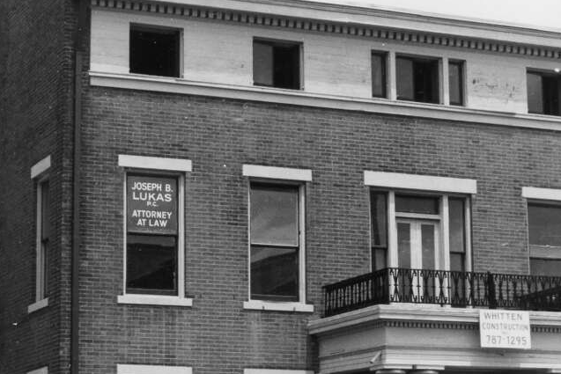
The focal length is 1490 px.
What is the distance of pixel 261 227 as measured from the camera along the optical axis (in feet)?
91.6

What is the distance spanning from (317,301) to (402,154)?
11.4 feet

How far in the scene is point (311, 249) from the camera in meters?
28.0

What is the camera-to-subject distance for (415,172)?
29.2 metres

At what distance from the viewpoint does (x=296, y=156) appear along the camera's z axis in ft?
92.5

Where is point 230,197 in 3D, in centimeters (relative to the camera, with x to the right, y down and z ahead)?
(-93, 19, 2753)

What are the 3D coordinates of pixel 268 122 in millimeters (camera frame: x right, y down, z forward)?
(-232, -1208, 28091)

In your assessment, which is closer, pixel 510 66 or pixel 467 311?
pixel 467 311

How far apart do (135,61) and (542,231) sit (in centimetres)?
910

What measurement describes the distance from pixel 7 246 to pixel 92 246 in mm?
3654

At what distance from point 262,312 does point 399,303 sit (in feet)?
9.65

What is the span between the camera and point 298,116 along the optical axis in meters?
28.4

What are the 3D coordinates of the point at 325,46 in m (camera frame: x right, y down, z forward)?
(0.86, -2.70, 28.69)

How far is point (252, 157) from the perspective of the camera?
1096 inches

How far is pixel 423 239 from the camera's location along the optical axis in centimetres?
2928

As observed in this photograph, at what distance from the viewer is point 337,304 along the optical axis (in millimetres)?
27737

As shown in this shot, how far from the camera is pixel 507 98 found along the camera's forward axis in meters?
30.3

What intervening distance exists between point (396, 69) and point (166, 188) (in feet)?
18.1

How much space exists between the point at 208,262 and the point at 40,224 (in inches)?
130
